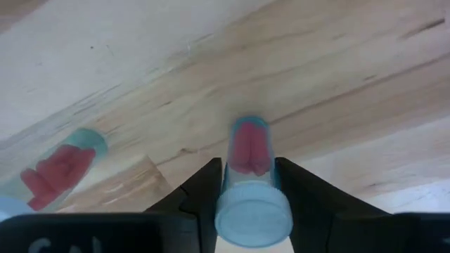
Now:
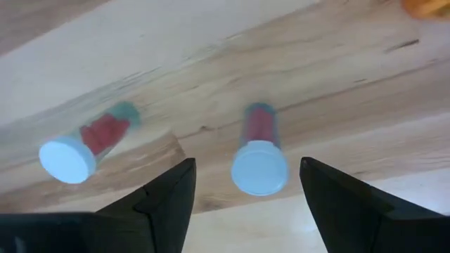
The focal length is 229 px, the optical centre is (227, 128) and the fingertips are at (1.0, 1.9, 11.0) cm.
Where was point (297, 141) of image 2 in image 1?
[296, 156]
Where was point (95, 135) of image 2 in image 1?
[43, 180]
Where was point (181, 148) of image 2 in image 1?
[162, 175]
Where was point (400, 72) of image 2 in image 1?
[422, 62]
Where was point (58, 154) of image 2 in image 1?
out of view
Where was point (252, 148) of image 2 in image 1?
[242, 193]
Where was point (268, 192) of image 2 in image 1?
[267, 242]
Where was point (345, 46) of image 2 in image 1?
[350, 35]
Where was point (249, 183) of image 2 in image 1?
[242, 237]
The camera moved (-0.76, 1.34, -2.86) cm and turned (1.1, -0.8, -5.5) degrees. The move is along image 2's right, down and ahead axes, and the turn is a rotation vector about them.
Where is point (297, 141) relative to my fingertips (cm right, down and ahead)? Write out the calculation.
Same point in image 1: (296, 156)
Lens distortion: small
With the camera's turn undone = (296, 156) rotated by (-1.1, 0.8, 5.5) degrees = (296, 167)
Shift in y = 167 - 141 = 26 px
Pixels from centre = 167 - 128 = 39 px
Depth = (focal length · move down - pixels from centre · move ahead) / shift = (229 · 1.34 - 39 · (-2.86)) / 26 = (306.86 - (-111.54)) / 26 = 418.4 / 26 = 16.1 cm
Right of the camera = (x - centre x) · depth / focal length = (297 - 227) · 16.1 / 229 = 4.9 cm
Down from the camera = (y - centre y) · depth / focal length = (141 - 128) · 16.1 / 229 = 0.9 cm
Offset = (right, down, depth) - fingertips = (4.9, 0.9, 16.1) - (1.0, 1.9, 11.0) = (3.9, -1.0, 5.1) cm
Between the fingers? no
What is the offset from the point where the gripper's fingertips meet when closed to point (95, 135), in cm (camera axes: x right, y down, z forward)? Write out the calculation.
Same point in image 1: (43, 180)
Lens distortion: small
With the camera's turn undone = (43, 180) rotated by (-1.1, 0.8, 5.5) degrees = (43, 166)
Shift in x = 43 - 95 = -52 px
Pixels from centre = 43 - 227 = -184 px
Depth = (focal length · move right - pixels from centre · move ahead) / shift = (229 · (-0.76) - (-184) · (-2.86)) / (-52) = (-174.04 - 526.24) / (-52) = -700.28 / (-52) = 13.5 cm
Right of the camera = (x - centre x) · depth / focal length = (95 - 227) · 13.5 / 229 = -7.8 cm
Down from the camera = (y - centre y) · depth / focal length = (135 - 128) · 13.5 / 229 = 0.4 cm
Offset = (right, down, depth) - fingertips = (-7.8, 0.4, 13.5) - (1.0, 1.9, 11.0) = (-8.8, -1.5, 2.5) cm
Between the fingers? no
